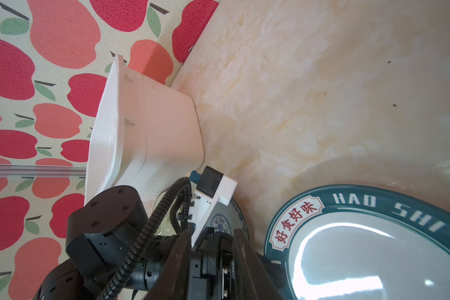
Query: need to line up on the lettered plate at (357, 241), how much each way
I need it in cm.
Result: 14.2 to the right and 6.3 down
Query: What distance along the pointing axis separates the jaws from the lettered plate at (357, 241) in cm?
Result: 4.5
